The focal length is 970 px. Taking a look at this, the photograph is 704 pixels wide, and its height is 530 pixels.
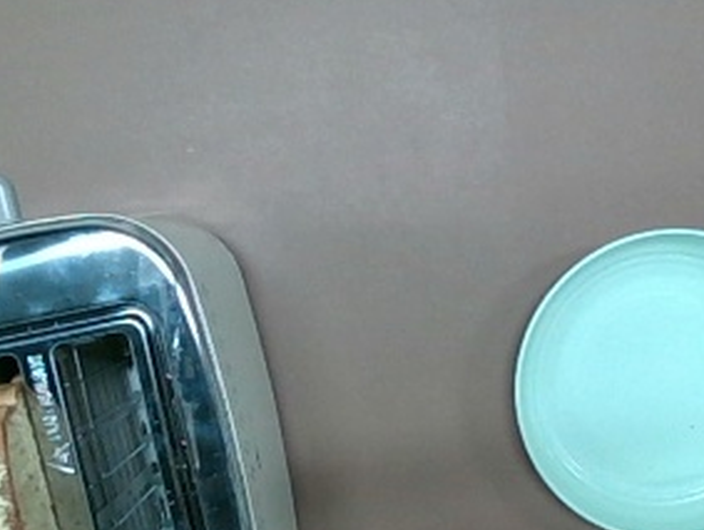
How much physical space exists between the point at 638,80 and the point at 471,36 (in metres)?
0.11

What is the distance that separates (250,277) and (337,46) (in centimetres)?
15.5

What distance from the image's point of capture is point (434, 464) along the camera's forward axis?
620 millimetres

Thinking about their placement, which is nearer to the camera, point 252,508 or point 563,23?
point 252,508

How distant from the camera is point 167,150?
0.62 m

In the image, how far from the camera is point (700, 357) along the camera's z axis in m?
0.61

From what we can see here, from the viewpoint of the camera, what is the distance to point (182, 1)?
61.5 cm

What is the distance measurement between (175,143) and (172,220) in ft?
0.16

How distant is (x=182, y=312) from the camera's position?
0.44m

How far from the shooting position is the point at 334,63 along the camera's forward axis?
24.17 inches

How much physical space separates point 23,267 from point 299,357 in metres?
0.22

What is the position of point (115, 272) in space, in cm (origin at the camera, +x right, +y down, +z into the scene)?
(-10.5, 0.4, 43.7)

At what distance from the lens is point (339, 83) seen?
24.18 inches

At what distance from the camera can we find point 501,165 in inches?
24.13

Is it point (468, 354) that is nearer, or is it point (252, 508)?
point (252, 508)

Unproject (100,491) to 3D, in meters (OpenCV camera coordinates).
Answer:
(-0.120, 0.109, 0.460)

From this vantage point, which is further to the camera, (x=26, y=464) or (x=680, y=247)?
(x=680, y=247)

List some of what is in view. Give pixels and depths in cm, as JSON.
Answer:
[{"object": "pale green plate", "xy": [672, 381], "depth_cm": 60.8}, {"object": "toaster", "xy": [222, 449], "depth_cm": 44.1}]
